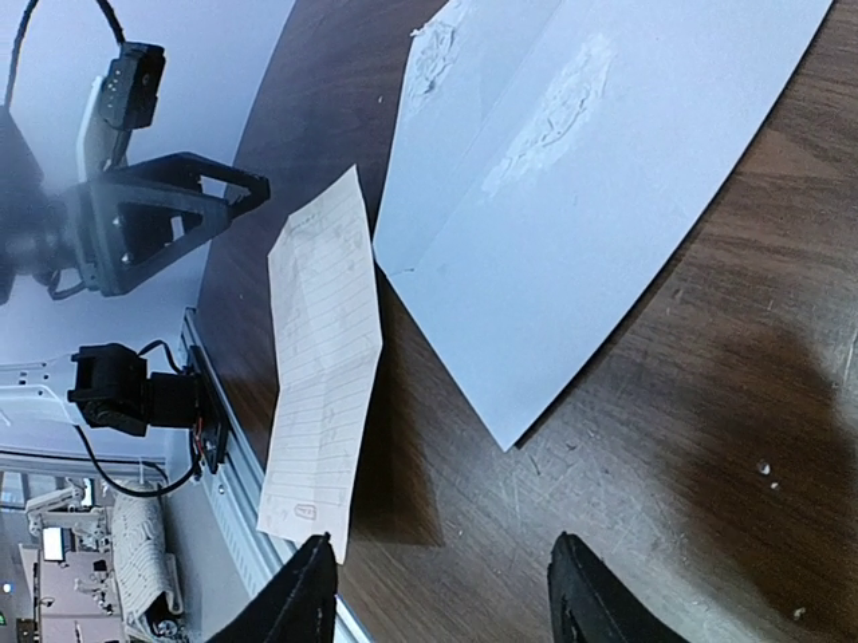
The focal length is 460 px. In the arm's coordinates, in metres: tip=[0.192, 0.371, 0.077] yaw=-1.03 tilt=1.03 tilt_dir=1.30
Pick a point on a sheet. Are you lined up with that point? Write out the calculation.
Sheet: pixel (565, 153)
Going straight down, the gripper lands at: (591, 516)
Gap right in the picture ~ 0.006 m, ignoring height (the point only appears left of the landing spot because of the viewpoint)
Gap up in the picture ~ 0.127 m
Picture right, in the arm's axes = (cos(yaw), sin(yaw)) = (cos(-1.03), sin(-1.03)) = (0.515, -0.857)
Picture up, in the arm's axes = (-sin(yaw), cos(yaw)) = (0.857, 0.515)
Move = gap right * picture right + gap up * picture up = 0.006 * (0.515, -0.857) + 0.127 * (0.857, 0.515) = (0.112, 0.060) m
New position = tip + move = (0.192, 0.371) + (0.112, 0.060) = (0.304, 0.431) m
Length of the move = sqrt(0.112**2 + 0.060**2) = 0.127 m
Lined up (within 0.02 m)? 0.127 >= 0.02, so no
